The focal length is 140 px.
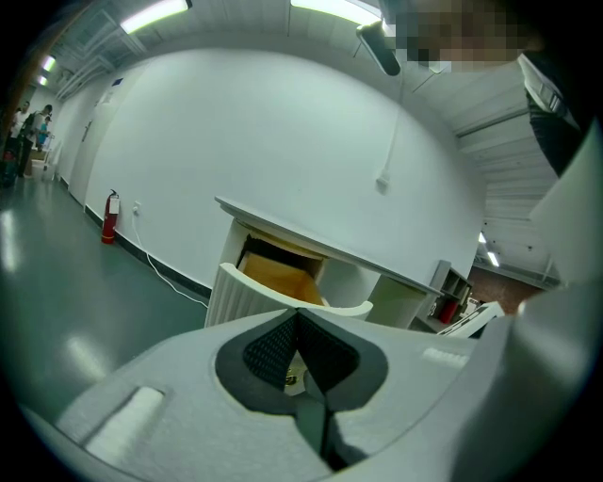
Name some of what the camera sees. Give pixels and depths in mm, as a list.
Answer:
- open drawer [282,280]: 482 mm

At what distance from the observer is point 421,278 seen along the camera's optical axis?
1.085 meters

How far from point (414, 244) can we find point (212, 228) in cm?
157.0

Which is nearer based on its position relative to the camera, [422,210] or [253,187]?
[253,187]

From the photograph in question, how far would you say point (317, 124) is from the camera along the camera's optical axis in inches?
32.58

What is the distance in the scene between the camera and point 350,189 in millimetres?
906

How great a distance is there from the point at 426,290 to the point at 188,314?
1319mm

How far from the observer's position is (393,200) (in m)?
0.946

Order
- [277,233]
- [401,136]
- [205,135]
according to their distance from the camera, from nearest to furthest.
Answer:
[277,233] < [205,135] < [401,136]

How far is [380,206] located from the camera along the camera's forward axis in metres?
0.942

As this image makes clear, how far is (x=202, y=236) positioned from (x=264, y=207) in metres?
0.486

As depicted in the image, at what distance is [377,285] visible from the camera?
2.255 feet

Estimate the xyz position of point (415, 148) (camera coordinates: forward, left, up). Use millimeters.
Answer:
(907, -992, 789)

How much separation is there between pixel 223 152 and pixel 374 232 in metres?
1.197

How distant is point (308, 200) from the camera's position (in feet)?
2.931

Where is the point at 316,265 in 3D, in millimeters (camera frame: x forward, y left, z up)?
(457, -51, -89)

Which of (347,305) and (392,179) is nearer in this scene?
(392,179)

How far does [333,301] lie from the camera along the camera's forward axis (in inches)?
41.07
